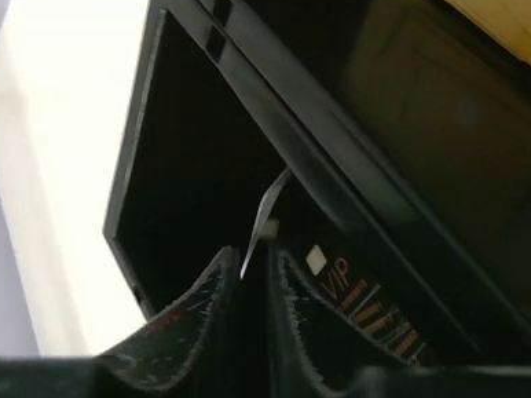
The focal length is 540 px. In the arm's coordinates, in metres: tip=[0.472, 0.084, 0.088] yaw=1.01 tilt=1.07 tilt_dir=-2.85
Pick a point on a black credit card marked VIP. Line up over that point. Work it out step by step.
Black credit card marked VIP: at (372, 310)
Spot straight below the gripper: (378, 223)
Error right in the picture ≈ -0.003 m
Error up in the picture ≈ -0.034 m
Picture right, in the arm's axes = (cos(yaw), sin(yaw)) = (cos(1.01), sin(1.01)) = (0.532, 0.847)
Picture up, in the arm's axes = (-sin(yaw), cos(yaw)) = (-0.847, 0.532)
Move = error right × picture right + error up × picture up = -0.003 × (0.532, 0.847) + (-0.034) × (-0.847, 0.532) = (0.027, -0.021) m
Goal = tip + move = (0.472, 0.084) + (0.027, -0.021) = (0.499, 0.063) m
Distance to move = √(0.027² + (-0.021)²) = 0.034 m
Already lined up (within 0.02 m)? 0.034 ≥ 0.02, so no
